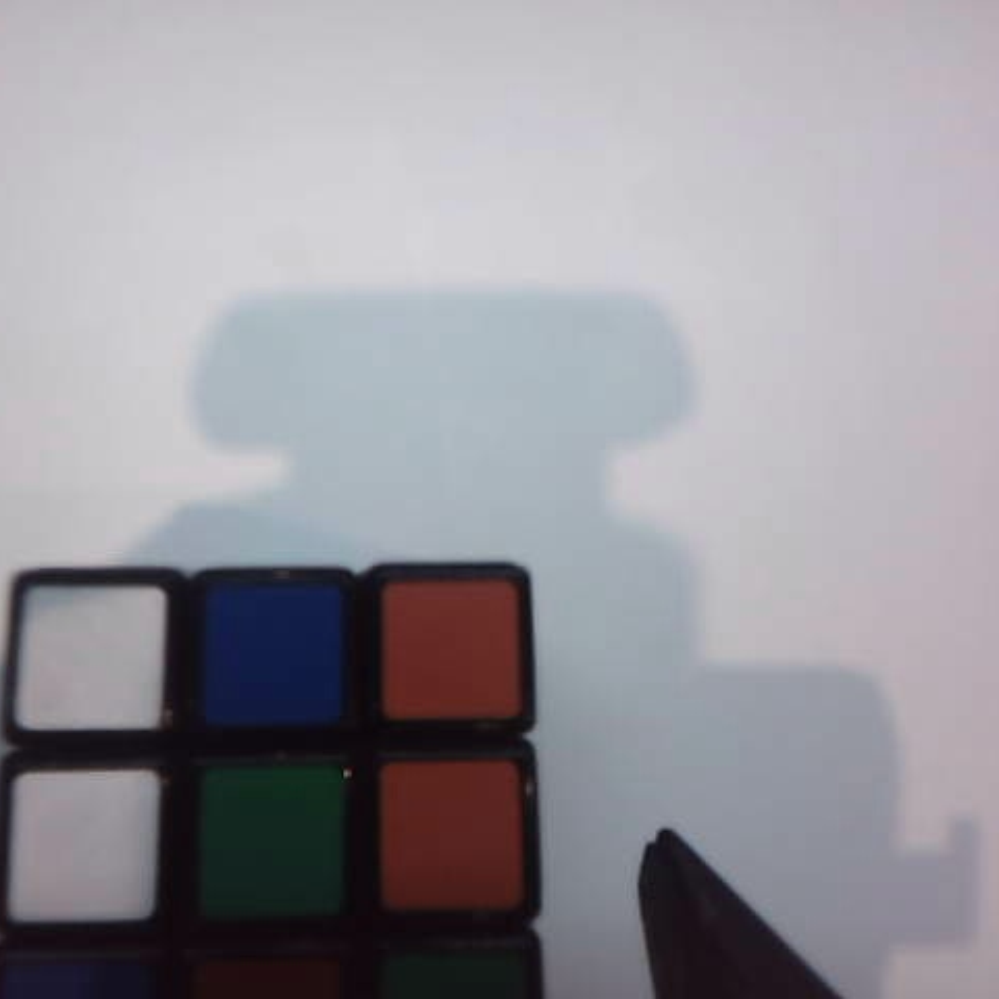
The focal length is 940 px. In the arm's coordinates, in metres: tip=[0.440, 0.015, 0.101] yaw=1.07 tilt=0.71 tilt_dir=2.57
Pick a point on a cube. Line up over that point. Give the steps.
Cube: pixel (271, 773)
Where the gripper would land: (297, 855)
Offset right in the image ≈ -0.003 m
Offset up in the image ≈ 0.008 m
Image right, in the arm's axes = (cos(yaw), sin(yaw)) = (cos(1.07), sin(1.07)) = (0.480, 0.877)
Image up, in the arm's axes = (-sin(yaw), cos(yaw)) = (-0.877, 0.480)
Move = offset right × image right + offset up × image up = -0.003 × (0.480, 0.877) + 0.008 × (-0.877, 0.480) = (-0.008, 0.001) m
New position = tip + move = (0.440, 0.015) + (-0.008, 0.001) = (0.432, 0.016) m
Distance to move = √((-0.008)² + 0.001²) = 0.008 m
Lined up to begin with (within 0.02 m)? 0.008 < 0.02, so yes
